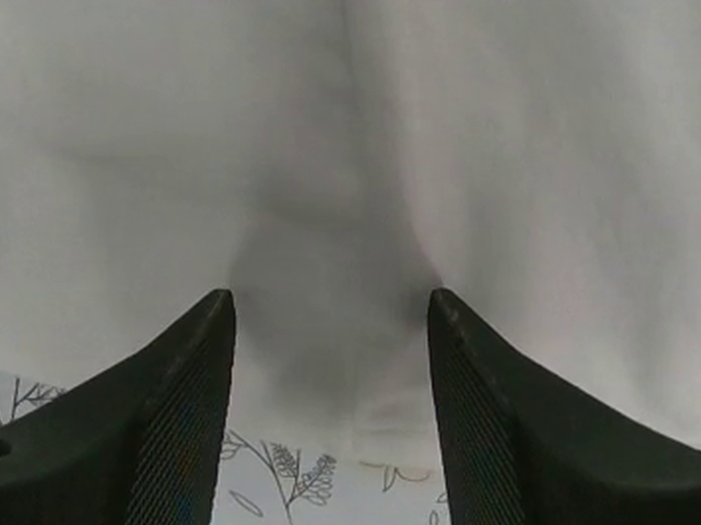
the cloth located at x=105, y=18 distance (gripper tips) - 6.5cm
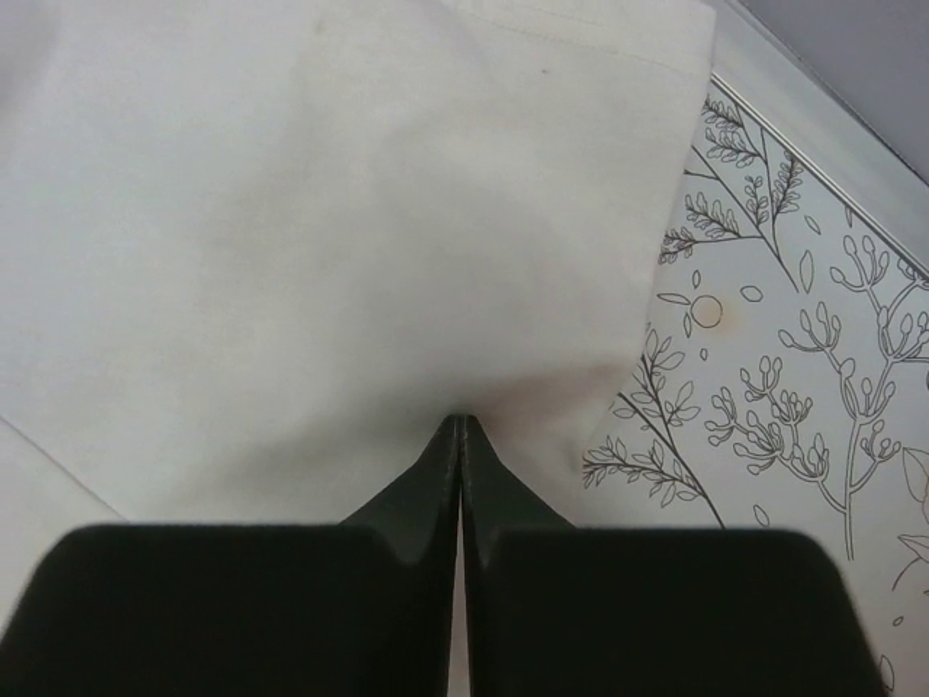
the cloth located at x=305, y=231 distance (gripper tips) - 6.7cm
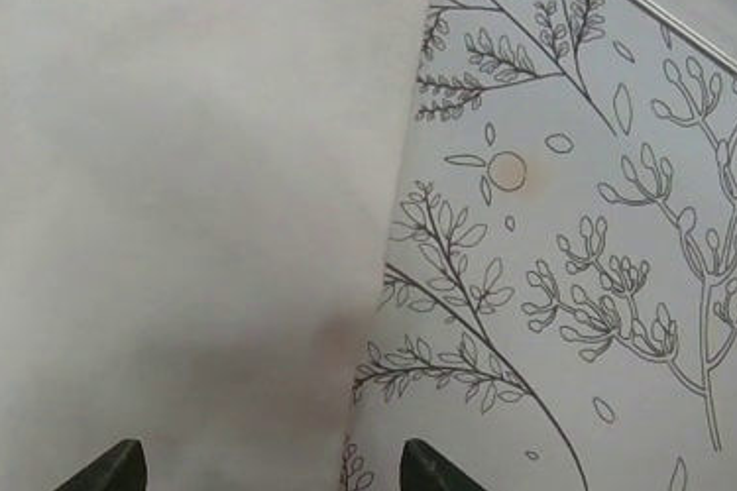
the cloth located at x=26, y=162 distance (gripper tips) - 8.6cm
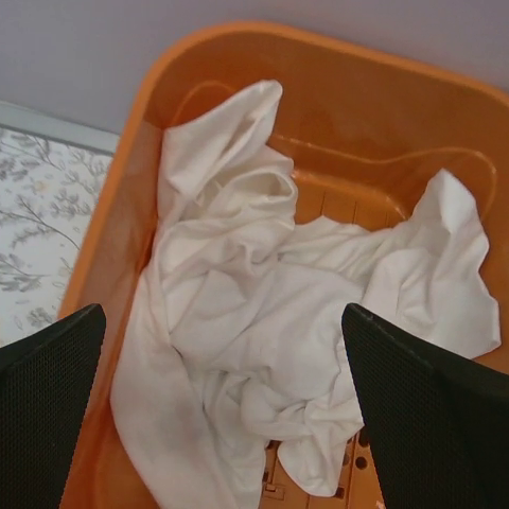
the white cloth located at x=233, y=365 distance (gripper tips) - 18.4cm
